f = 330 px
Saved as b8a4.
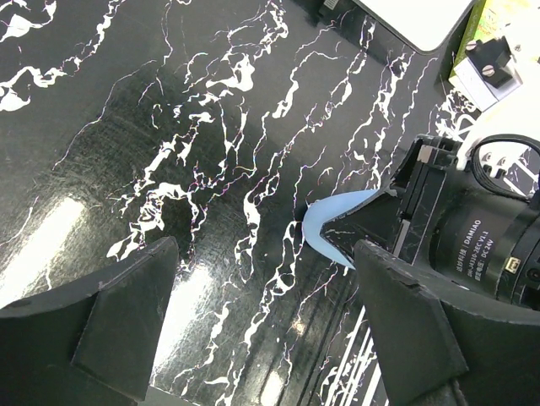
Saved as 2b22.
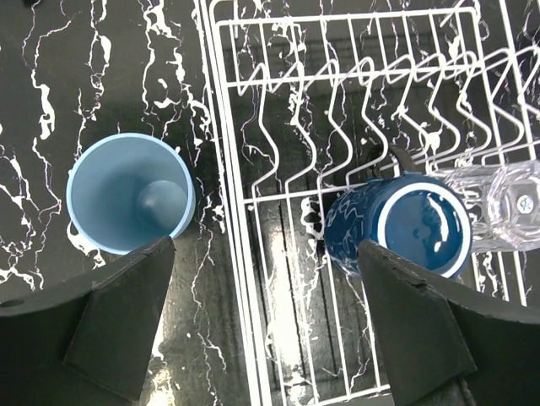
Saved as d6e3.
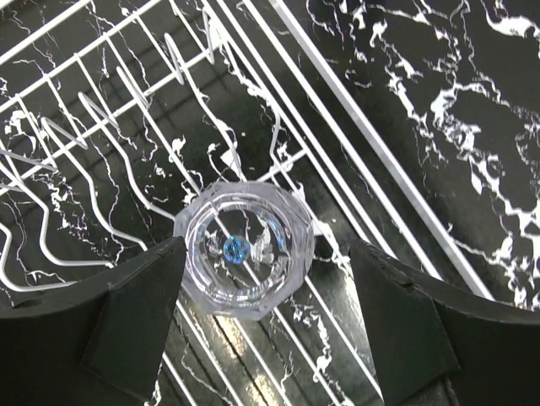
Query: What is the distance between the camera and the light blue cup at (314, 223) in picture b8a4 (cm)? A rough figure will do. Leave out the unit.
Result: 31
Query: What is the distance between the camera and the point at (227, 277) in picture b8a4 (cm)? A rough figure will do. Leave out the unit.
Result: 31
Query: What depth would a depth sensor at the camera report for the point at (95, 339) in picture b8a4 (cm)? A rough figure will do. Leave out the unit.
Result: 8
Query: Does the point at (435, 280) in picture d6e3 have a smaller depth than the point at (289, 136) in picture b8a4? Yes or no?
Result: Yes
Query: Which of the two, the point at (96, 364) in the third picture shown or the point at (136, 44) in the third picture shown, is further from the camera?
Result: point at (136, 44) in the third picture shown
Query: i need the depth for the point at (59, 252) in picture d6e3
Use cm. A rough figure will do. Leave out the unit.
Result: 28
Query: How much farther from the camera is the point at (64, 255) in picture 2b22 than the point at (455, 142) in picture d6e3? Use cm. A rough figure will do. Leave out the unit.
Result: 4
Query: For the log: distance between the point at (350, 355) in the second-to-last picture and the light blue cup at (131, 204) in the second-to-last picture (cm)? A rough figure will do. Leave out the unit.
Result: 25
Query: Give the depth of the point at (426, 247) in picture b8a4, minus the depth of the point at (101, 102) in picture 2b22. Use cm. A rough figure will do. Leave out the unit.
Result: -13
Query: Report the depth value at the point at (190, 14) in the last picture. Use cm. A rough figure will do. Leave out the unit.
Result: 28
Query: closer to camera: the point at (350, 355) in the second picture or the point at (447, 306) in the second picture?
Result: point at (447, 306) in the second picture
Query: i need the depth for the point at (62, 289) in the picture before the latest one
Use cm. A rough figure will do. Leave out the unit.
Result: 9
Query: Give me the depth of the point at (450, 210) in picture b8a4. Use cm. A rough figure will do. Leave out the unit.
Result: 18
